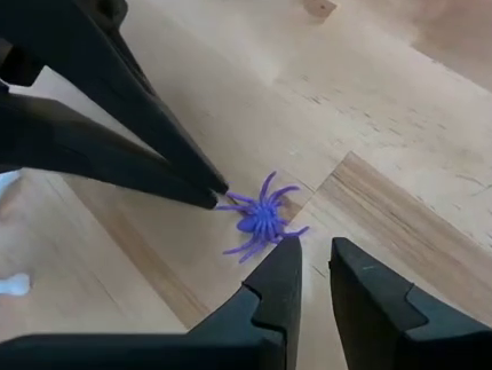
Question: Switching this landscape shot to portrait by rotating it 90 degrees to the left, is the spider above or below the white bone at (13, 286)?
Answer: above

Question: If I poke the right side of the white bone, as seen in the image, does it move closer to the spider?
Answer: no

